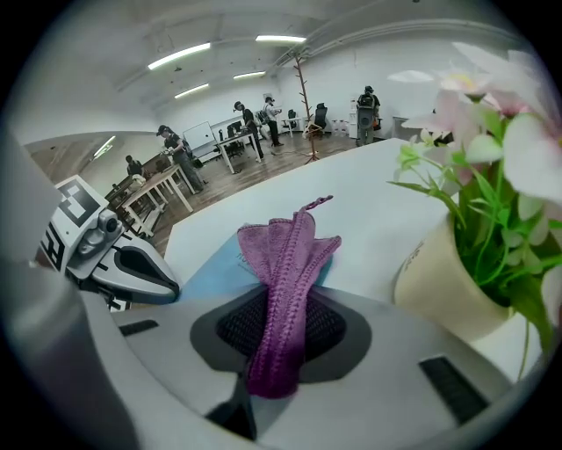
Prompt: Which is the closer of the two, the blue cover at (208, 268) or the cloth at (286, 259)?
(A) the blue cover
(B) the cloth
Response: B

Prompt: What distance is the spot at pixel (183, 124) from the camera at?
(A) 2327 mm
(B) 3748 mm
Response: B

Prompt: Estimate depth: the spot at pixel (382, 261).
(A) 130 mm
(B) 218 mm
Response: A

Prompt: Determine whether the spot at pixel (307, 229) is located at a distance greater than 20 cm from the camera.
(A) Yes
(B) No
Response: B

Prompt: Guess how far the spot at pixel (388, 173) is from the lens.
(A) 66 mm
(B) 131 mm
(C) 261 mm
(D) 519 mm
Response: C

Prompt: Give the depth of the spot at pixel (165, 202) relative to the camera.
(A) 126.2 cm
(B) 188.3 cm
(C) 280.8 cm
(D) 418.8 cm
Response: C

